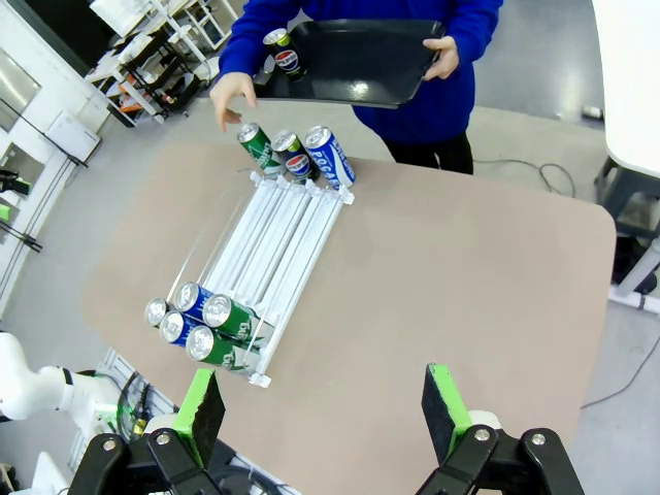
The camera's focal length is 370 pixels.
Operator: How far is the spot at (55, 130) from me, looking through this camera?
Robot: about 2814 millimeters
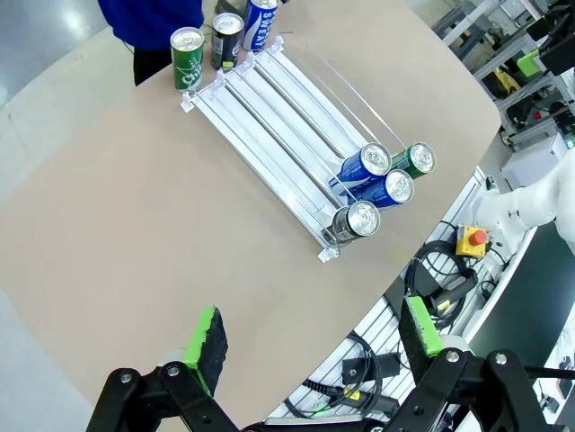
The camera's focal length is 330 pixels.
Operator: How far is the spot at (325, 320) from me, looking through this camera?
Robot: about 549 millimeters
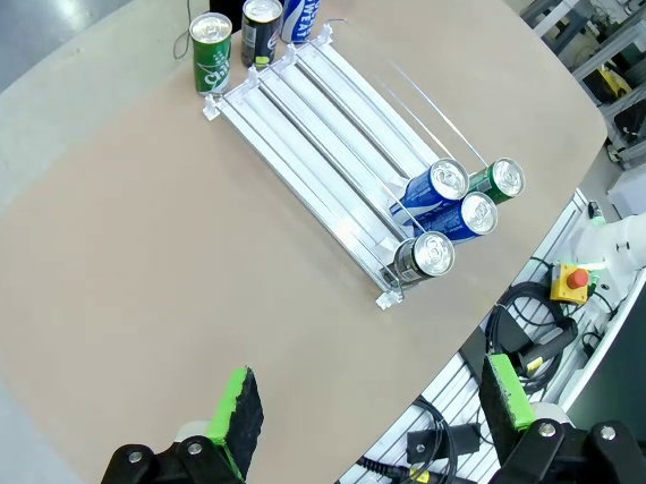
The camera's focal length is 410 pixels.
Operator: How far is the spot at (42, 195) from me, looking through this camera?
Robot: about 485 millimeters
